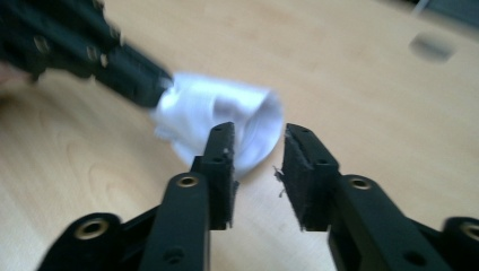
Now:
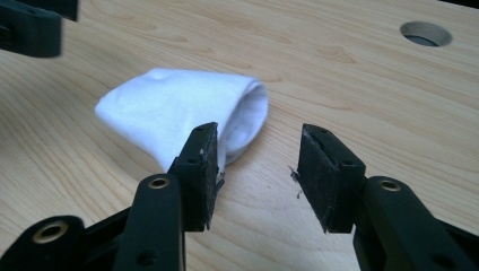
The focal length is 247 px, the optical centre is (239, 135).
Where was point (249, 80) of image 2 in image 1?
moved
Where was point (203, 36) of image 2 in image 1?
[247, 29]
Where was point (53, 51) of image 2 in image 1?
moved
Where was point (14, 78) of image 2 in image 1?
hidden
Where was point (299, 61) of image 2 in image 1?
[327, 62]
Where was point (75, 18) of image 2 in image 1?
moved
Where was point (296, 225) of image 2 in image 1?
hidden
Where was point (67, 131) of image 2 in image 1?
hidden
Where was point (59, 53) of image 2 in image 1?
moved
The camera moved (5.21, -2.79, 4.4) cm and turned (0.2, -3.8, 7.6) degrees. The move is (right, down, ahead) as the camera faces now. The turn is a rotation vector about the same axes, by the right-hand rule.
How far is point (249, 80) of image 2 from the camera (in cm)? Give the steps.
Match in image 1: it moved, so can't triangulate
Estimated depth ≈ 16.4 cm
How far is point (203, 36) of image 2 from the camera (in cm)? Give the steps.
Match in image 1: (247, 29)
Lens distortion: small
With the camera's turn undone = (247, 29) rotated by (-0.2, 3.8, -7.6) degrees = (249, 29)
Disparity in x = 249 - 203 = 46 px
Pixels from centre = 249 - 239 = 10 px
Depth = (focal length × move right - pixels from centre × move ahead) / disparity = (247 × 5.21 - 10 × 4.4) / 46 = (1286.87 - 44) / 46 = 1242.87 / 46 = 27.0 cm
